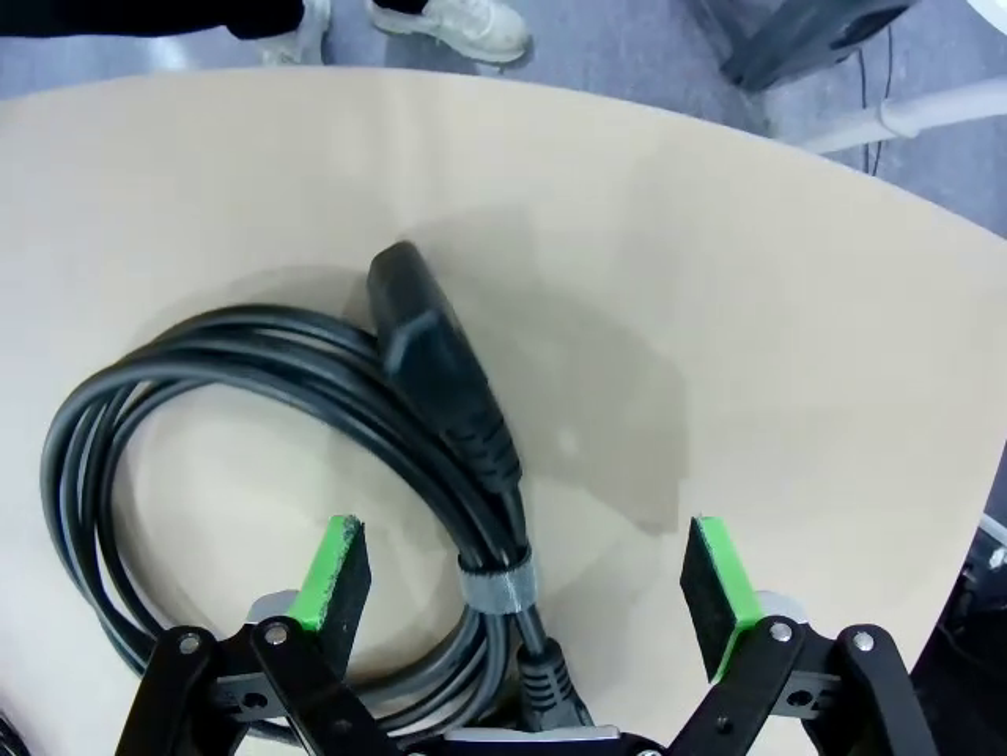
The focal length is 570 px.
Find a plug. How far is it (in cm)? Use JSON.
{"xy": [431, 366], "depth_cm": 10.8}
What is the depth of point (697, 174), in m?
0.133
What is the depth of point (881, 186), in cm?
13.2
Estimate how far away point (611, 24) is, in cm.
86.4
